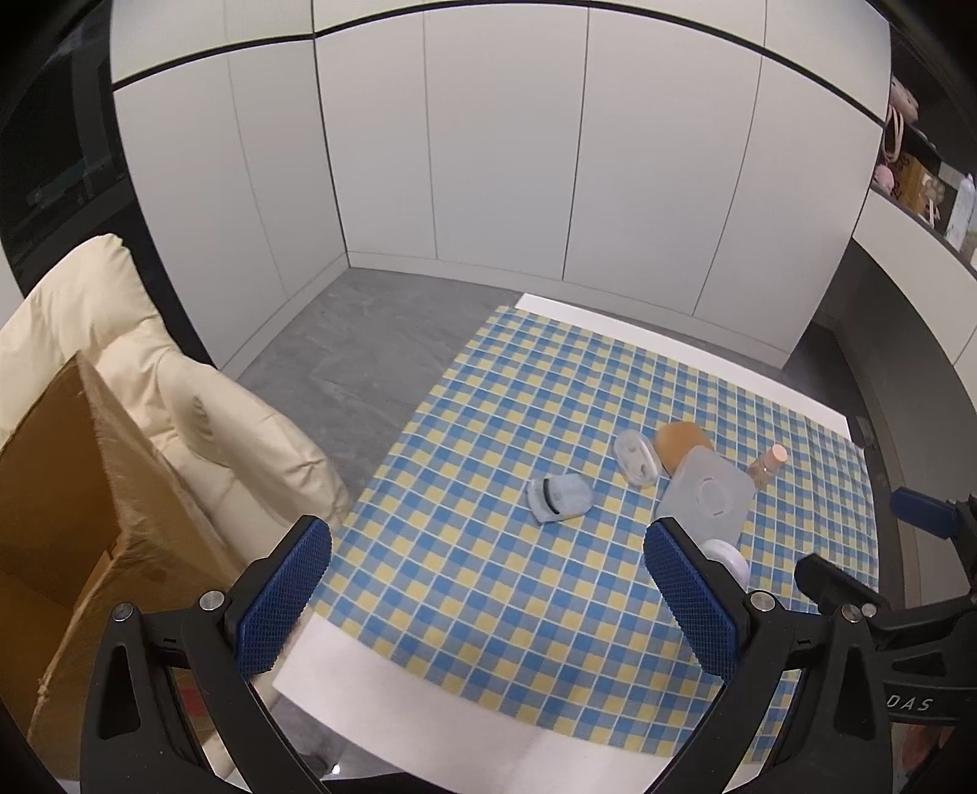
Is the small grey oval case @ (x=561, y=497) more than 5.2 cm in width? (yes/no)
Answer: No
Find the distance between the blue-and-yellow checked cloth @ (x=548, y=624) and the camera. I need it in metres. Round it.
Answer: ~0.25 m
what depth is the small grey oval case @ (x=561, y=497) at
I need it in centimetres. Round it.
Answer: ~30 cm
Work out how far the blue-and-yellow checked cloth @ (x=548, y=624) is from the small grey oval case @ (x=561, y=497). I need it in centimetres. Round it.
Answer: ~10 cm
